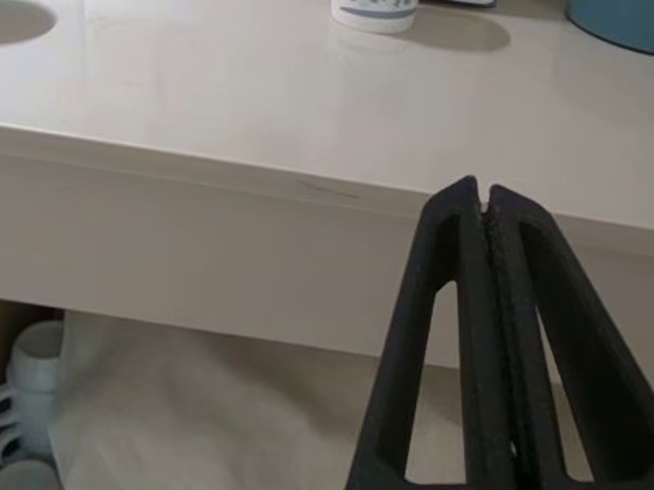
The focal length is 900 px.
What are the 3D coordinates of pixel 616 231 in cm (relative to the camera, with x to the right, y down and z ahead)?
(12.8, -0.6, 38.8)

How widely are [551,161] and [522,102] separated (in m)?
0.07

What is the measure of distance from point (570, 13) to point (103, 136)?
0.35 m

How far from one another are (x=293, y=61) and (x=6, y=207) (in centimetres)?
16.8

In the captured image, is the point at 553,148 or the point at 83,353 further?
the point at 83,353

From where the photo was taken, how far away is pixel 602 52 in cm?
56.1

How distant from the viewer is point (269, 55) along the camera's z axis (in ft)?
1.64

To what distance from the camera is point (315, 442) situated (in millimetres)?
690

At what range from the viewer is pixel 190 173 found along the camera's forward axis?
1.328 ft

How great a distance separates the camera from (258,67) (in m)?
0.48

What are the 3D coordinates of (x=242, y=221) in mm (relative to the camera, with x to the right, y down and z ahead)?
(-37, -11, 416)

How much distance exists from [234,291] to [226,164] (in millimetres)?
72

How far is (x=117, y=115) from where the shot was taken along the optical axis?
1.387 ft

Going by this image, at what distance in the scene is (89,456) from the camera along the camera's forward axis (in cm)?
70.2

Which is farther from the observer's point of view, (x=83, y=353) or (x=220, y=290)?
(x=83, y=353)

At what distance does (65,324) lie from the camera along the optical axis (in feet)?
2.48

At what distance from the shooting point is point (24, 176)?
42.0cm

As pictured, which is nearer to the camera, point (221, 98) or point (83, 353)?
point (221, 98)

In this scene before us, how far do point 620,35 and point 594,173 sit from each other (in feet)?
0.63

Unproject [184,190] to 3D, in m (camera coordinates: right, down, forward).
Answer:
(-0.063, -0.025, 0.410)

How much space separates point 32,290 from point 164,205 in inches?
3.77
